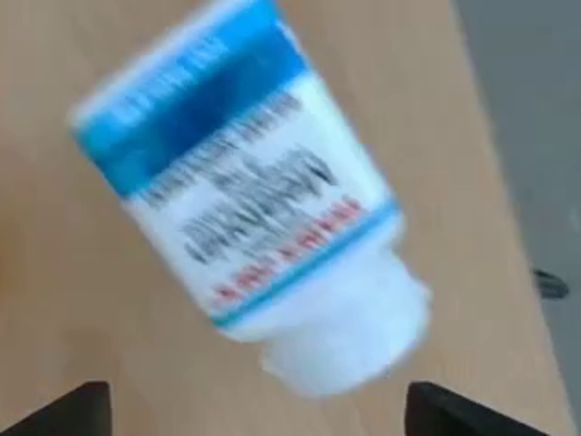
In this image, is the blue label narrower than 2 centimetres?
No

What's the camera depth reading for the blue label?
12.2 centimetres

